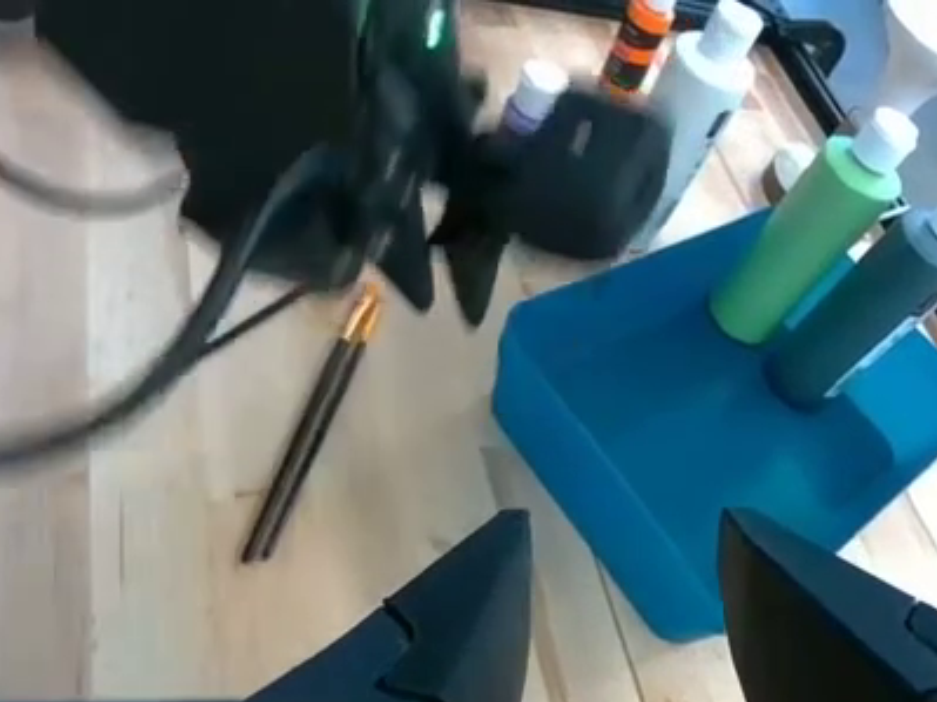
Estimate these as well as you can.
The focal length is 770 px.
* **gripper opening for the light green bottle:** 5 cm
* **the light green bottle max extent:** 16 cm
* **camera range to the light green bottle:** 41 cm
